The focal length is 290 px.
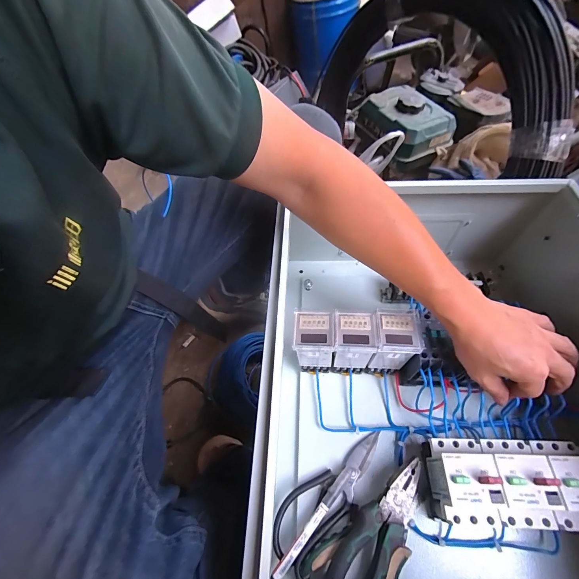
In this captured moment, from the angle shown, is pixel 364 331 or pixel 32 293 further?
pixel 364 331

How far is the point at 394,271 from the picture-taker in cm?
30.1

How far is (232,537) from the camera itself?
0.41m

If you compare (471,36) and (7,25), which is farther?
(471,36)

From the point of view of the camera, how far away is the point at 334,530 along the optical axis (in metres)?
0.34

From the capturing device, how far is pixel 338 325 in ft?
1.20

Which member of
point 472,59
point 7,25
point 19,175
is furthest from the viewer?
point 472,59

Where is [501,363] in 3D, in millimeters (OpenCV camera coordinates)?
(215, 74, 289)

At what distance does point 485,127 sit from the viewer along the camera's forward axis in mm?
769

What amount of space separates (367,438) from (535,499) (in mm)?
176

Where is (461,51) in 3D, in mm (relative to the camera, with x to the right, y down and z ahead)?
(642, -888, 1044)

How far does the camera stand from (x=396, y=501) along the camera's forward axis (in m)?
0.33

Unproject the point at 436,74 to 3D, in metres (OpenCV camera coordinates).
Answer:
(0.465, -0.678, 0.888)

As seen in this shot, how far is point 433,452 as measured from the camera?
340 mm

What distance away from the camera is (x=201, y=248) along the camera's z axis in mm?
444

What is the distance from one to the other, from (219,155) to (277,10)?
1395 millimetres

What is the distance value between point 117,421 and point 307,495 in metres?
0.24

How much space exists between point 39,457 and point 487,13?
0.88 m

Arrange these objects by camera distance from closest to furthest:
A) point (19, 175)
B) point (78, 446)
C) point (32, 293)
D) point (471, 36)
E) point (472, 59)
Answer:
point (19, 175)
point (32, 293)
point (78, 446)
point (471, 36)
point (472, 59)

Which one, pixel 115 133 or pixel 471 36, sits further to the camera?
pixel 471 36

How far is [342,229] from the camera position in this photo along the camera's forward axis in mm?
294

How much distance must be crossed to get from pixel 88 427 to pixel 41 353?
0.373ft

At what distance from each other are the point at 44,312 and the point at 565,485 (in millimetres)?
499
